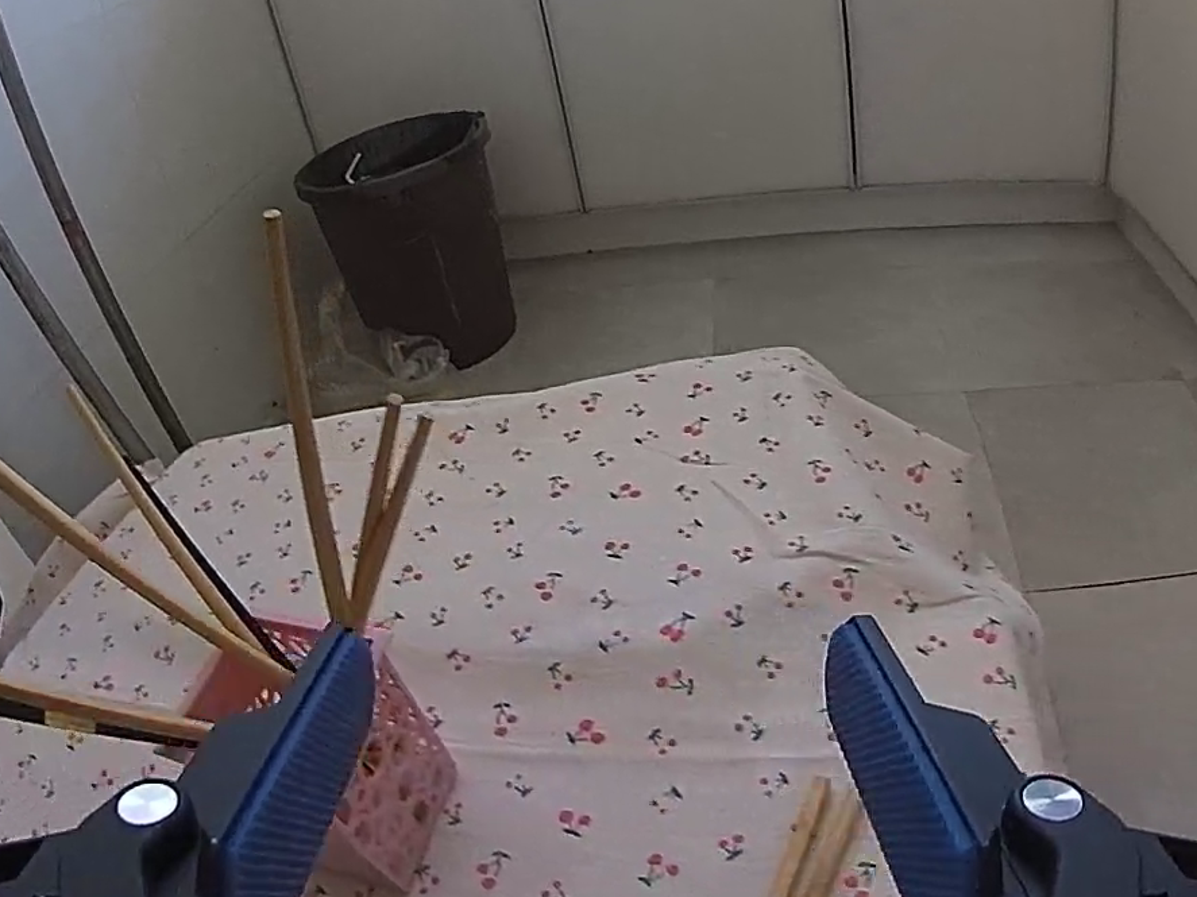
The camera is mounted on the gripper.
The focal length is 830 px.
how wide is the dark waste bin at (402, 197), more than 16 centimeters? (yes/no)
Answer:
yes
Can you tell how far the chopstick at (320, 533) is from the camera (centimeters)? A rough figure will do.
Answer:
24
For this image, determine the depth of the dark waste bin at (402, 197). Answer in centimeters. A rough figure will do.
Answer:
92
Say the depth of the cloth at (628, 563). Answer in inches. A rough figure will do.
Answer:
17
